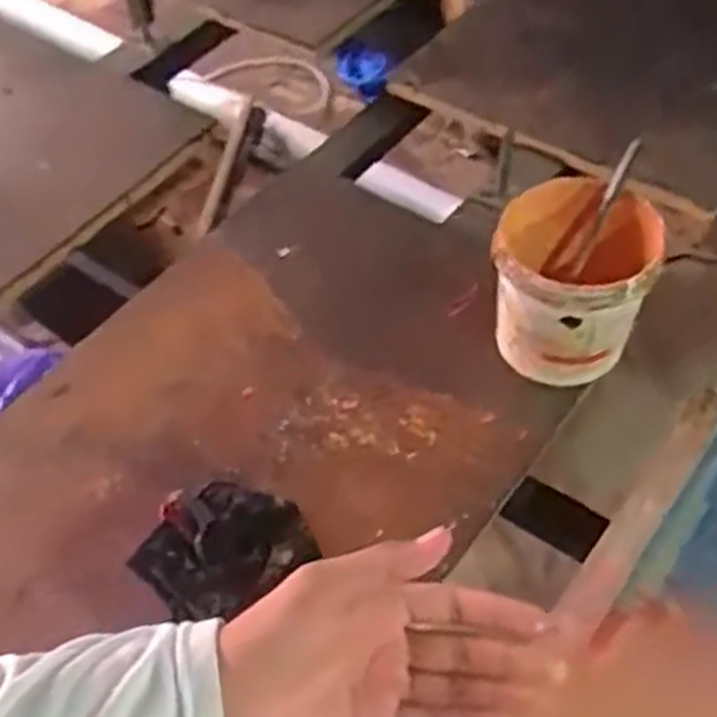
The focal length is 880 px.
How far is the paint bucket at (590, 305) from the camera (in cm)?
73.0
